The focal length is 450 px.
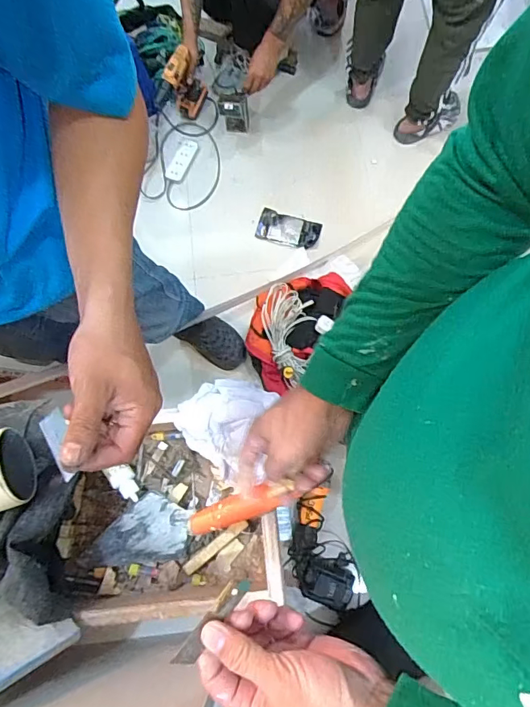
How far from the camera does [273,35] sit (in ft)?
4.222

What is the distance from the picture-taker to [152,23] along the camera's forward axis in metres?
1.527

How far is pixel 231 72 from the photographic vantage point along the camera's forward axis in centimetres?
155.1

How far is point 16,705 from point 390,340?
51.4 centimetres

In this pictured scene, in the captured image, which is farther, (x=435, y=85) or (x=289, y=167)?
(x=289, y=167)

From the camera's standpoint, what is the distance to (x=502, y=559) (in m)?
0.197

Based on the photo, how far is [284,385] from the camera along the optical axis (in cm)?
120.4

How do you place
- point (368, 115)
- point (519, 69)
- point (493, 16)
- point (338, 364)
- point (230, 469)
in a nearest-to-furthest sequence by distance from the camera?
point (519, 69) < point (338, 364) < point (230, 469) < point (493, 16) < point (368, 115)

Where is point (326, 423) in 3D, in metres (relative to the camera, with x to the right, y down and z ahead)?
(0.057, 0.065, 0.420)

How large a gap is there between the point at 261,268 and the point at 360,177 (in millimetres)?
459

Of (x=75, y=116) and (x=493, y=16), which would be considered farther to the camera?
(x=493, y=16)

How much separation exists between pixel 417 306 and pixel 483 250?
6.3cm

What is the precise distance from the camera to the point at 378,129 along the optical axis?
1.486 meters

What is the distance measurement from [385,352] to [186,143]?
1389 millimetres

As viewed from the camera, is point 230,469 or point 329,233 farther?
point 329,233

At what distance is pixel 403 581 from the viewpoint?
255 mm

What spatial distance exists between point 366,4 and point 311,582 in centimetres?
143.9

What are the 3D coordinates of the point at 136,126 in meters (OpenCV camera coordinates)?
(-0.118, -0.208, 0.417)

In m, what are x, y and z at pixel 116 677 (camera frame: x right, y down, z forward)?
(-0.161, 0.351, 0.491)

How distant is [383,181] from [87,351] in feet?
4.495

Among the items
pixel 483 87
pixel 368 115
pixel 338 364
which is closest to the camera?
pixel 483 87

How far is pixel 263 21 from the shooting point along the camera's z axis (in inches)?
50.22

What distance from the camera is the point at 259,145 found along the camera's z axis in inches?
60.67
